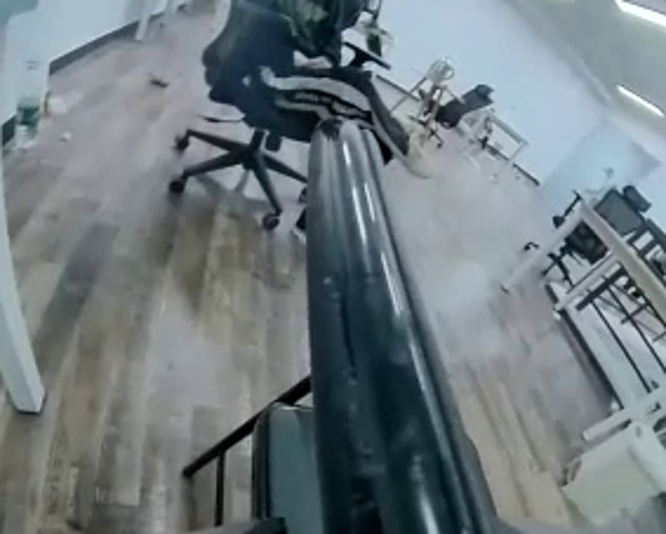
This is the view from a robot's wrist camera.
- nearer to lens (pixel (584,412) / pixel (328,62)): Pixel (328,62)
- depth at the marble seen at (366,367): Can't see any marble
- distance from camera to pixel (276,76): 1.20 metres
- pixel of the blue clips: Not in the image
